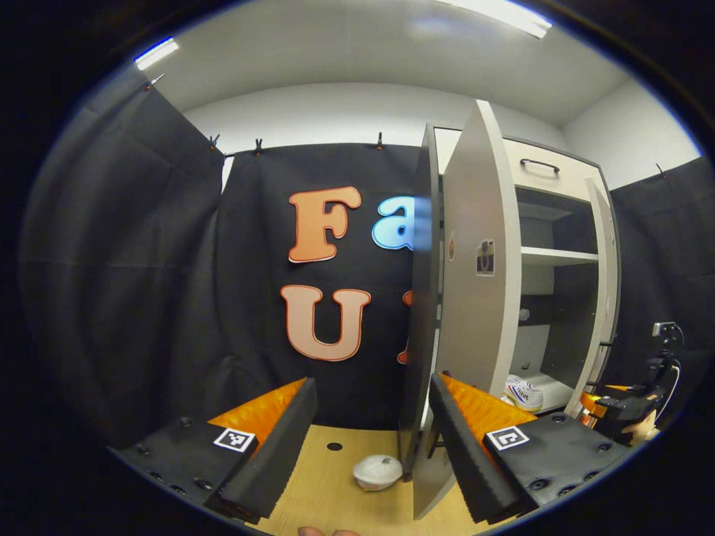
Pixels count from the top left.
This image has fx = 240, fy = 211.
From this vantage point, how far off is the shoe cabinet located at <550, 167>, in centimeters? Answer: Roughly 38.4 centimeters
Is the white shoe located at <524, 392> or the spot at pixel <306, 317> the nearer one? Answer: The white shoe located at <524, 392>
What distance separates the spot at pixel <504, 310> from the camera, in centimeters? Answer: Roughly 16.3 centimeters
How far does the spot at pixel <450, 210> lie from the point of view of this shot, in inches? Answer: Roughly 14.7 inches
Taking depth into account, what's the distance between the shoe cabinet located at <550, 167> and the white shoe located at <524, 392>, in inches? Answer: Roughly 26.6 inches
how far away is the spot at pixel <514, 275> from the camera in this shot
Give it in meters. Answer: Roughly 0.163 meters
